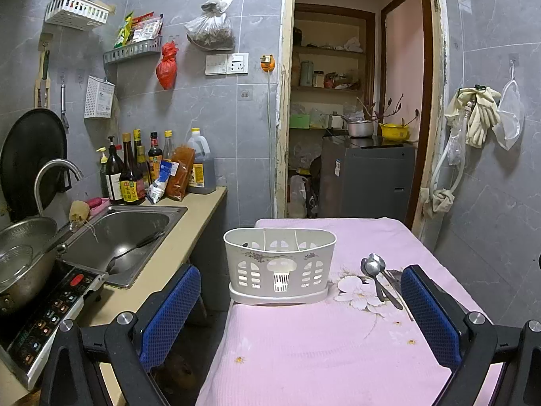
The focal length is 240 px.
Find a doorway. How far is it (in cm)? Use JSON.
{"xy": [371, 88], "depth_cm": 201.9}
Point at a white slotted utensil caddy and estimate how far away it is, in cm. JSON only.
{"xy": [272, 265], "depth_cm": 37.7}
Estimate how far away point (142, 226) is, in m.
0.734
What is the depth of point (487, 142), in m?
0.781
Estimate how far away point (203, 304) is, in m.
1.176
